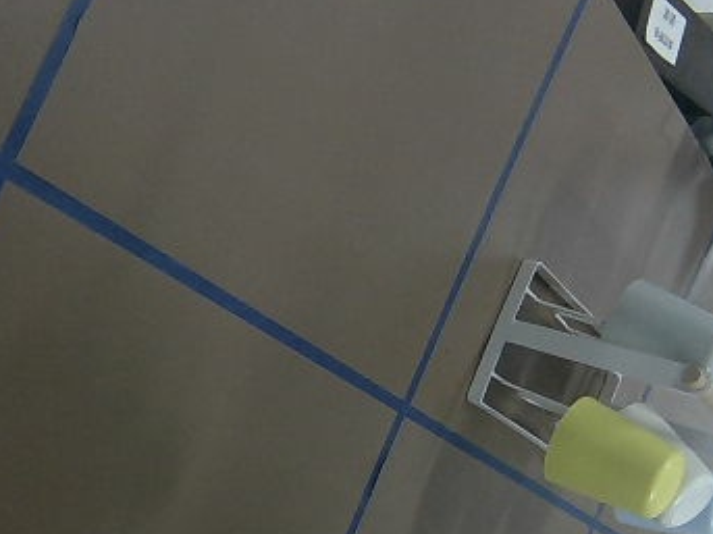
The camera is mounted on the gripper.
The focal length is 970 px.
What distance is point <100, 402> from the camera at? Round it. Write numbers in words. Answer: Fifty-three centimetres
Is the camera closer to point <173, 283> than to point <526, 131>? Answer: Yes
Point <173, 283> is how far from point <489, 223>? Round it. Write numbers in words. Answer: Thirty-two centimetres
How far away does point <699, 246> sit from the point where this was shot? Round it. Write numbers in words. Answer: One hundred eleven centimetres
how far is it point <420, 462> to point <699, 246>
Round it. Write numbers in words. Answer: Forty-nine centimetres
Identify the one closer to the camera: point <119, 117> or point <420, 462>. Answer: Point <119, 117>
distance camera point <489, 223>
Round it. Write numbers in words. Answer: Seventy-nine centimetres
